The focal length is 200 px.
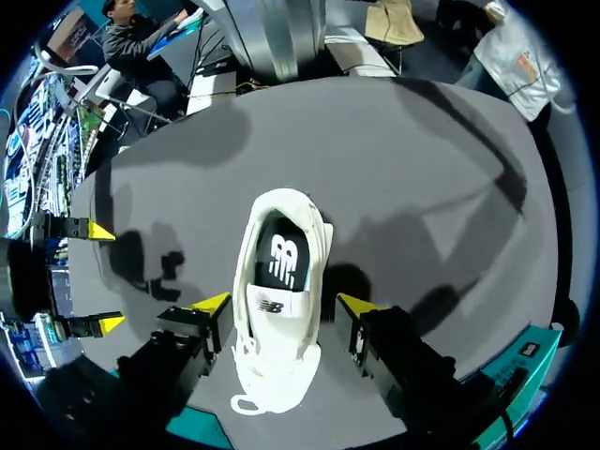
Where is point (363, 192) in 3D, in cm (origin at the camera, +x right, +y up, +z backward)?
(9.6, 4.4, -25.9)

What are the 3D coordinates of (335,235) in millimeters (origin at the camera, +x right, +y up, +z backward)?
(54, -15, -256)

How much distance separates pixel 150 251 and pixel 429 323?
1.567 feet

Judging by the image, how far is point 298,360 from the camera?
0.158m

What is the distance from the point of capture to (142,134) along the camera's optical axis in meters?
1.304

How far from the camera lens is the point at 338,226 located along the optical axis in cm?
25.7

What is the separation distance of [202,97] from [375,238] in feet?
2.548

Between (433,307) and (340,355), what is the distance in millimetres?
154

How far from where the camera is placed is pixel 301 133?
28.5 centimetres

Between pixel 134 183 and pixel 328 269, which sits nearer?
pixel 328 269

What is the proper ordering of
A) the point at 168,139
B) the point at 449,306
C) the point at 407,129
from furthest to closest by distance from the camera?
the point at 168,139 > the point at 407,129 > the point at 449,306

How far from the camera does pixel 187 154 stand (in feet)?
1.013

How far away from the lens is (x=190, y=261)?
10.87 inches

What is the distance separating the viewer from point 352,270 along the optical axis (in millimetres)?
246

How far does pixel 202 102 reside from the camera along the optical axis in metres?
0.593

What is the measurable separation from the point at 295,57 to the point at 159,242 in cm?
63.6

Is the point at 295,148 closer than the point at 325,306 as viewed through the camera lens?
No

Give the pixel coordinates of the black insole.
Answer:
[280, 255]
